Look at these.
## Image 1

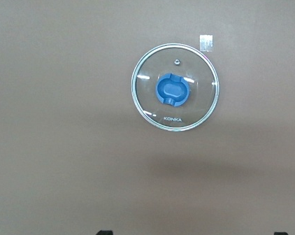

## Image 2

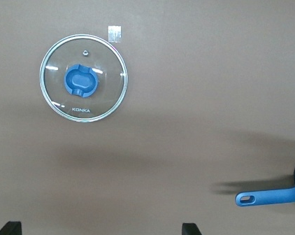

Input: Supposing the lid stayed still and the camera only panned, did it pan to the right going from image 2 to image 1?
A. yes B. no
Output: B. no
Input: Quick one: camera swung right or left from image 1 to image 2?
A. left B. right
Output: B. right
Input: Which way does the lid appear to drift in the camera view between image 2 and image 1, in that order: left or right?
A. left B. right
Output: B. right
